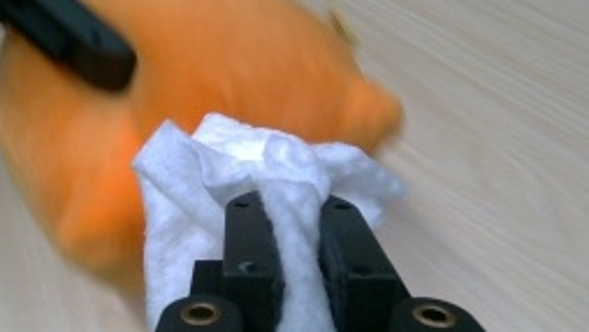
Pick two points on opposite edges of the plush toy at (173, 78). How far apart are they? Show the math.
Real size ≈ 10.1 cm
Edges: (14, 173), (299, 3)
Size in pixels = √((299 − 14)² + (173 − 3)²) = 332 px
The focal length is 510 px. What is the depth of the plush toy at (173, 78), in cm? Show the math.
Distance = focal length × real size / size in pixels = 510 × 10.1 / 332 = 15.5 cm
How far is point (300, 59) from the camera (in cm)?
15.0
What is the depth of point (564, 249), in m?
0.194
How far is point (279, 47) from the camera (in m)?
0.148
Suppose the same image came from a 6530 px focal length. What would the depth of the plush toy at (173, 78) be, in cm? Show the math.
Distance = focal length × real size / size in pixels = 6530 × 10.1 / 332 = 198.7 cm
